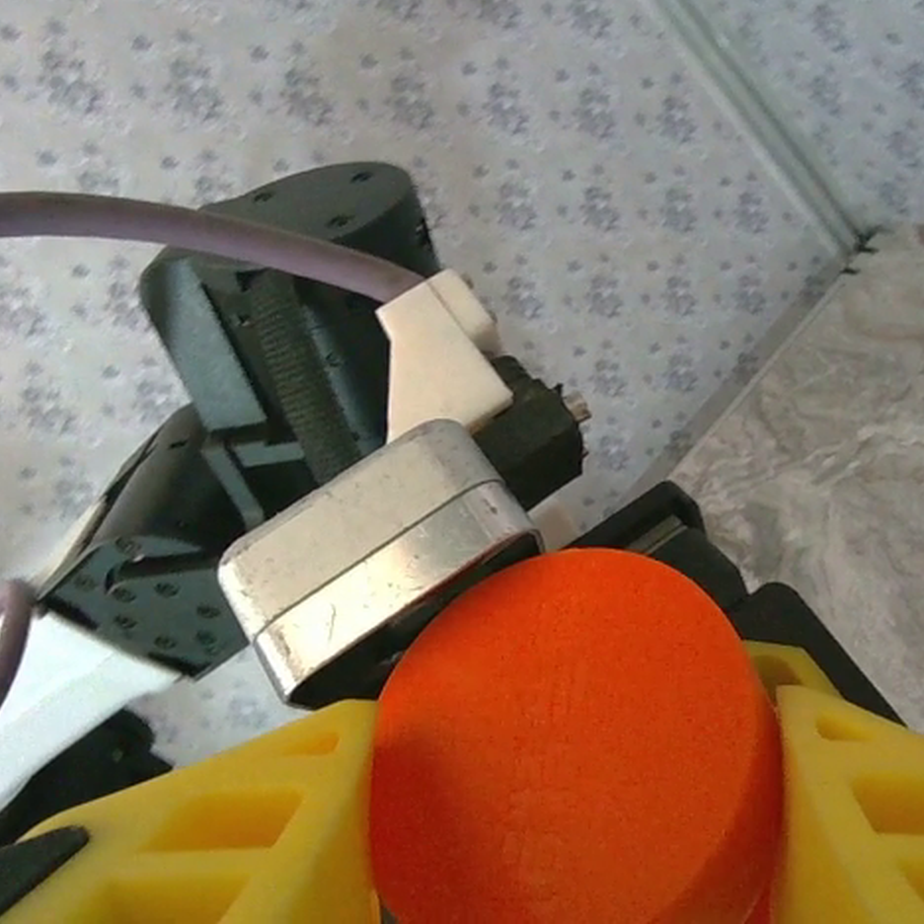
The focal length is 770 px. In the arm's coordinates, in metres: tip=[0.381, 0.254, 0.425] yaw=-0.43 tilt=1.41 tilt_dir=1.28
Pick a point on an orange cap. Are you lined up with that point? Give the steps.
Orange cap: at (575, 761)
Where the gripper would land if it went straight down: (572, 742)
Offset right in the picture ≈ 0.009 m
Offset up in the picture ≈ -0.009 m
Picture right, in the arm's axes = (cos(yaw), sin(yaw)) = (cos(-0.43), sin(-0.43)) = (0.909, -0.417)
Picture up, in the arm's axes = (-sin(yaw), cos(yaw)) = (0.417, 0.909)
Move = offset right × picture right + offset up × picture up = 0.009 × (0.909, -0.417) + (-0.009) × (0.417, 0.909) = (0.004, -0.012) m
Target = tip + move = (0.381, 0.254) + (0.004, -0.012) = (0.385, 0.242) m
Length of the move = √(0.004² + (-0.012)²) = 0.013 m
Lined up (within 0.02 m)? 0.013 < 0.02, so yes
